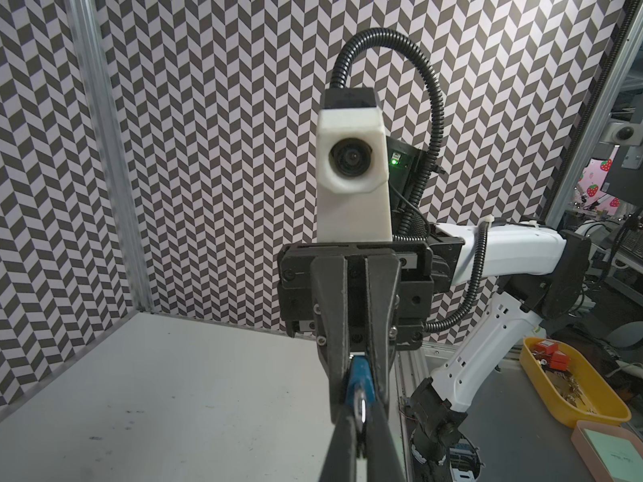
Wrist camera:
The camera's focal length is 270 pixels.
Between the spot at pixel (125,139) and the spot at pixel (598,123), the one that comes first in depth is the spot at pixel (598,123).
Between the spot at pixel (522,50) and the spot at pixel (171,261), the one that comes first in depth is the spot at pixel (522,50).
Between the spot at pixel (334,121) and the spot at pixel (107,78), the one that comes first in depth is the spot at pixel (334,121).
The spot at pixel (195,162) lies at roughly 68.6 cm from the camera.
